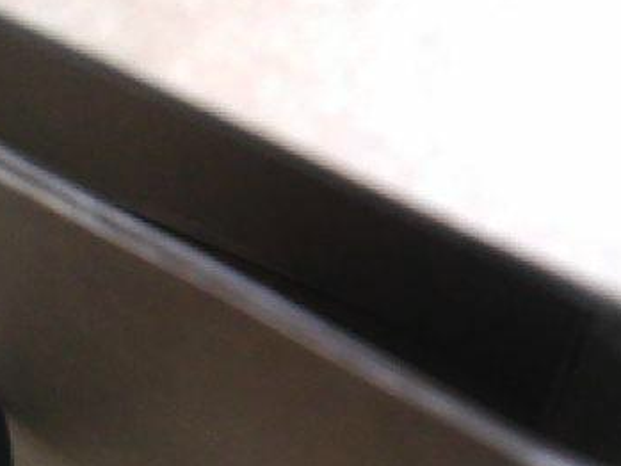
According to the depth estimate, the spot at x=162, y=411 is 8.9 cm from the camera.
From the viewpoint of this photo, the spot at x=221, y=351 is 7.0 cm away.
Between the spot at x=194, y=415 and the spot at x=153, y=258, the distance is 2.5 cm.
